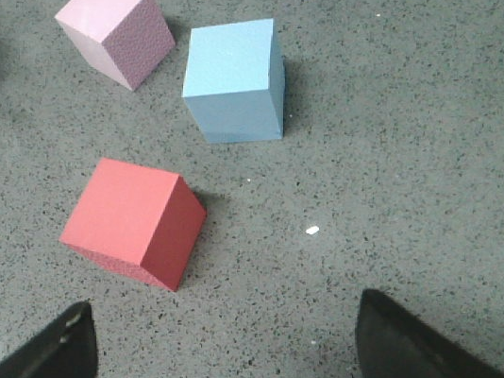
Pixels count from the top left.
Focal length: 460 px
Going 5 inches along the direction the fingers point: short of the smooth blue block at 234,86 still?
Yep
Are you pointing at the smooth blue block at 234,86 closely enough that the miss is under 0.8 inches?
Nope
